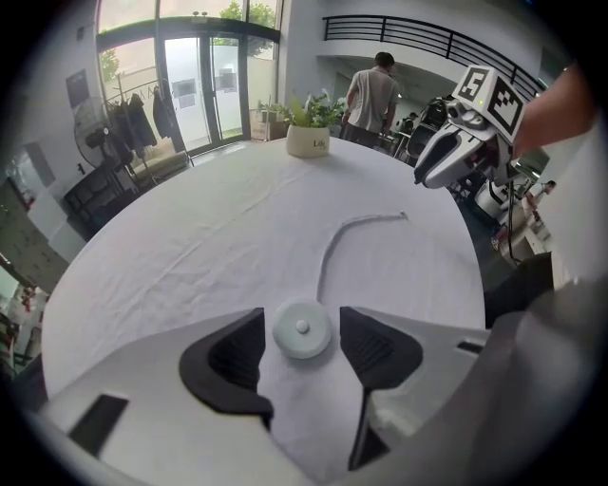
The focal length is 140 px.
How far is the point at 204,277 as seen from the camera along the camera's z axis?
0.445 feet

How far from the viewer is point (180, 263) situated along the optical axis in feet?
0.465

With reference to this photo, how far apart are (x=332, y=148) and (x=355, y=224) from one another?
1.251 ft

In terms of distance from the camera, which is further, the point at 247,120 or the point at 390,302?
the point at 247,120

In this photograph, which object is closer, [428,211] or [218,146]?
[428,211]

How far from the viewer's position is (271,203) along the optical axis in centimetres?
21.9

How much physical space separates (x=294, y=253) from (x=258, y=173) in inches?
8.47

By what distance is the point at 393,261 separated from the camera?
0.166m

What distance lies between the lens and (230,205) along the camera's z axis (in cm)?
21.1

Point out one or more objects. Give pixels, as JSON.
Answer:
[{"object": "tape measure", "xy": [302, 328]}, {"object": "tall glass doors", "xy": [205, 89]}]

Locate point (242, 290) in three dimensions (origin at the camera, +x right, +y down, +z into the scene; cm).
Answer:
(-5.9, 5.1, 13.2)

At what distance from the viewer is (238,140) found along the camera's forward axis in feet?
9.661

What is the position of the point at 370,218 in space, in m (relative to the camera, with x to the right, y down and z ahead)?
(0.112, -0.035, 0.216)

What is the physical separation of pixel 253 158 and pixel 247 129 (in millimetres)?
3773

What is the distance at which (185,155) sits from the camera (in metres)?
1.998

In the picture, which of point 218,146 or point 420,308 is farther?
point 218,146

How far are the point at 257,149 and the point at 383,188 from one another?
1.215ft

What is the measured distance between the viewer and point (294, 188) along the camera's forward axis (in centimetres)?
25.1
